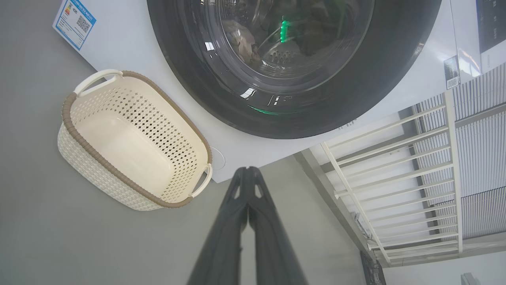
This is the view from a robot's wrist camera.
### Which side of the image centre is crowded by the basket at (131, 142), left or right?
Left.

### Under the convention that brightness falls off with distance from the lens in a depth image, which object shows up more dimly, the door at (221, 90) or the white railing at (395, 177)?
The white railing.

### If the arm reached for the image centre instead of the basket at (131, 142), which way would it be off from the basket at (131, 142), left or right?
Right.

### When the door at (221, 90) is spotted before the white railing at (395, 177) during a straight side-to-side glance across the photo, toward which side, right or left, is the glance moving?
Right.

